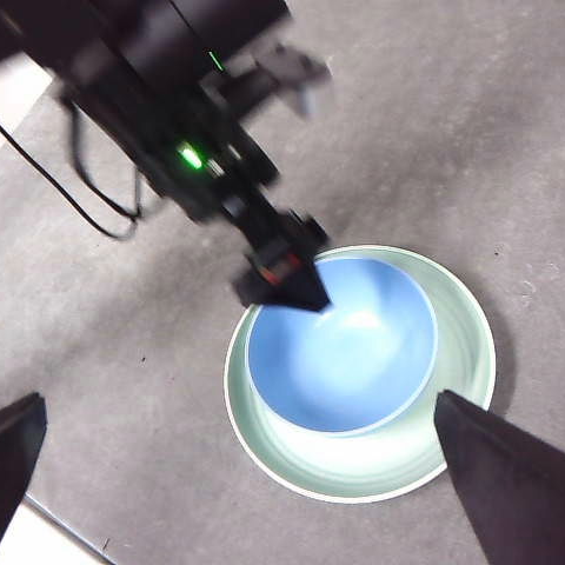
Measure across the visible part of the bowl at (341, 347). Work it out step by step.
Real span ≈ 13.5 cm
Edges: (271, 409), (418, 287)
Apparent span = sqrt((418 - 271)^2 + (409 - 287)^2) = 191 px
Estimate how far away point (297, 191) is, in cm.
53.8
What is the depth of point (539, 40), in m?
0.503
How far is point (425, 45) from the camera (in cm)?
56.5
